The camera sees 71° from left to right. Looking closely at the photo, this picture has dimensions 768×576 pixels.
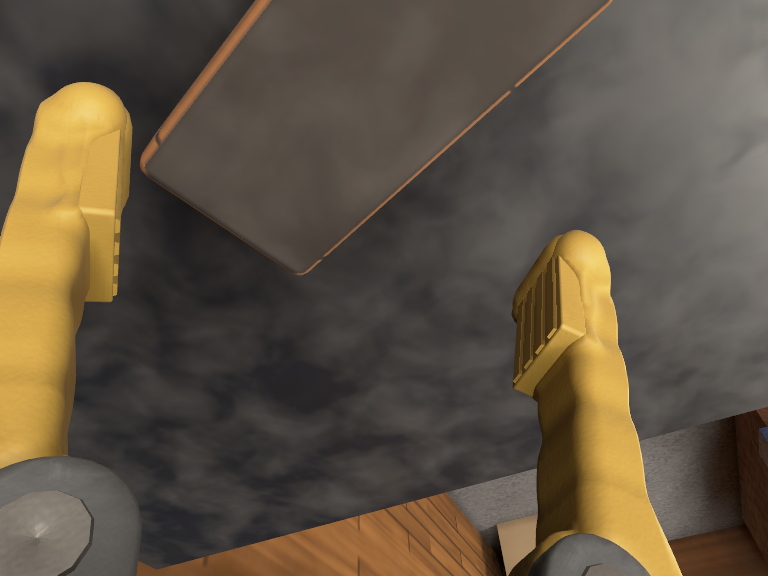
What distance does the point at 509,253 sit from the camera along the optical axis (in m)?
0.27

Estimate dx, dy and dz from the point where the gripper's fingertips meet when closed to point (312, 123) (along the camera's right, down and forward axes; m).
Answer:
(-0.016, -0.038, 0.052)

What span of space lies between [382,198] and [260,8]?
77 mm

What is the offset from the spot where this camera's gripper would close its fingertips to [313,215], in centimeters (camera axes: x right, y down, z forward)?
(-1.9, -1.0, 7.7)

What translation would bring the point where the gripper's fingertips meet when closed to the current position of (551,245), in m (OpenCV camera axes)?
(0.051, 0.008, 0.001)

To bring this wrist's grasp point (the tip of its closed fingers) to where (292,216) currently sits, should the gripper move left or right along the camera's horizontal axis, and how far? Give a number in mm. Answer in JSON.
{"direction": "left", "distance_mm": 27}

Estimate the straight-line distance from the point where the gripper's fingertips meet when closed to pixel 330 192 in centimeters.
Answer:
7.4

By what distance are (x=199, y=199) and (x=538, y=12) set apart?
5.31 inches

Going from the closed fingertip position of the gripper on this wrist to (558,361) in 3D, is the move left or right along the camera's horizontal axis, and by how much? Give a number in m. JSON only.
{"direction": "right", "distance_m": 0.046}

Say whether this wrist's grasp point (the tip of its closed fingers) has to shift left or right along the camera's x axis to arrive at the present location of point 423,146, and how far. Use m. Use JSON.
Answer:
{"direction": "right", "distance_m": 0.023}

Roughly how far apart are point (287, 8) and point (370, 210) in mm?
77

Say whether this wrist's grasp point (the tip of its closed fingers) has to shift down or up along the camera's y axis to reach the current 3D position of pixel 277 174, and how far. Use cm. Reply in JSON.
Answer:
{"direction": "up", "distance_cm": 2.3}

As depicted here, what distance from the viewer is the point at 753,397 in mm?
349

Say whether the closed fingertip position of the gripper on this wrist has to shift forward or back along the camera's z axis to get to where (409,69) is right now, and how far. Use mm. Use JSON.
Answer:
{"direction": "forward", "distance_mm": 41}

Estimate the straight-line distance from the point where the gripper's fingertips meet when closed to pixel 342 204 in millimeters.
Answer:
76

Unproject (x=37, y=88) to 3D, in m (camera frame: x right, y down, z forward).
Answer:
(-0.133, -0.076, 0.205)

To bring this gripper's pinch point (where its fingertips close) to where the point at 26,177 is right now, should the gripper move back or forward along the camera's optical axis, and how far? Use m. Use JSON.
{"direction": "back", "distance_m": 0.044}

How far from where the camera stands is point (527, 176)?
23.7 centimetres

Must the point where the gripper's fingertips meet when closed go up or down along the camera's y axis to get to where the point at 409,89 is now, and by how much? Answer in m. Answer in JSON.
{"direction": "up", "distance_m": 0.048}

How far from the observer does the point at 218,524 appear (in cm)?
43.8
